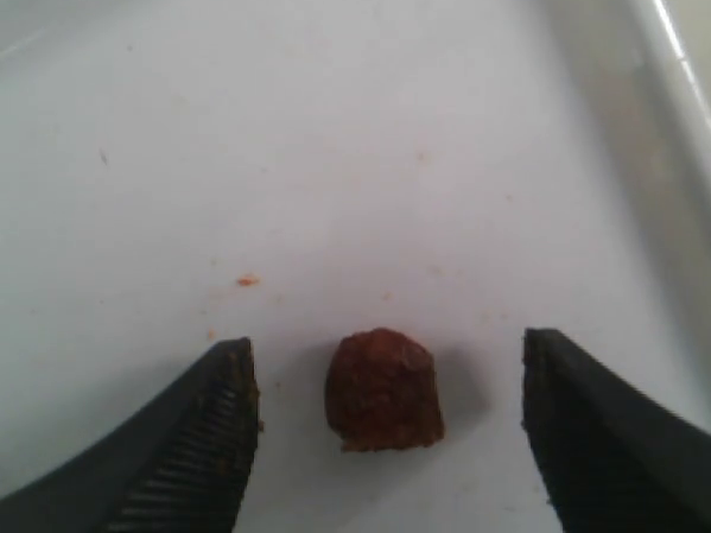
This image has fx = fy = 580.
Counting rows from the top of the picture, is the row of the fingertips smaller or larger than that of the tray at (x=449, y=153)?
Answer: larger
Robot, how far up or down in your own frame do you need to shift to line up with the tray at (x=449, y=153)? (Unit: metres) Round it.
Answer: up by 0.04
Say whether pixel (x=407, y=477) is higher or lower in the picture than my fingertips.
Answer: lower
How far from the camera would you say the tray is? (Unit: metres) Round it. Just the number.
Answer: 0.13
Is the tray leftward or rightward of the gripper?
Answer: right
